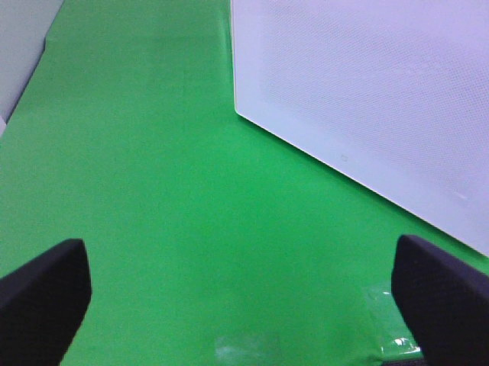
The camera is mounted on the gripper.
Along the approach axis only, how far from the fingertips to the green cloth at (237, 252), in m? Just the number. 0.239
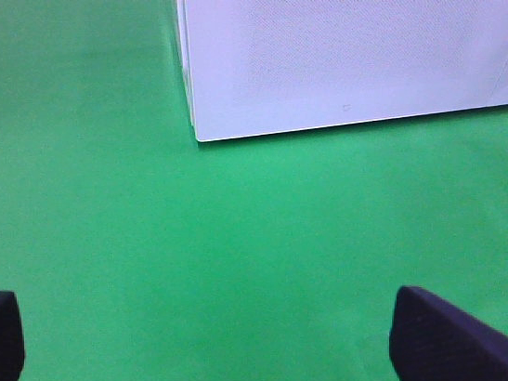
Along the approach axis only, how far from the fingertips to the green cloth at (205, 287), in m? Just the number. 0.255
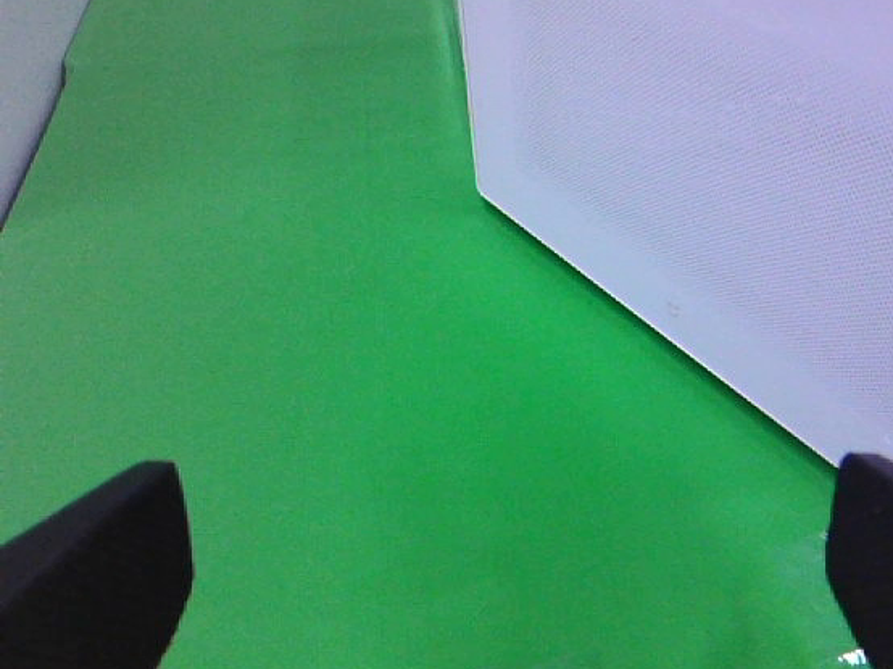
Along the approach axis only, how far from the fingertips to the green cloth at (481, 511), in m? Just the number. 0.227
